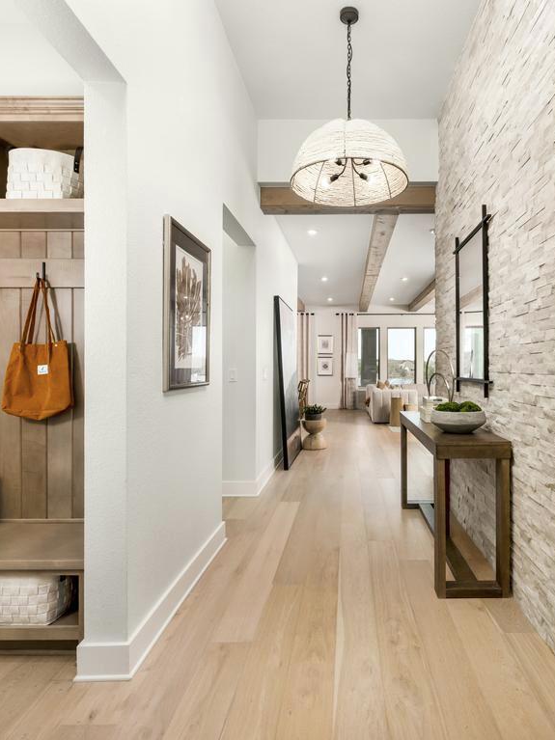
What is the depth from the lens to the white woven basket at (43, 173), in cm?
182.2
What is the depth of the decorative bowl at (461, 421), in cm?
243.0
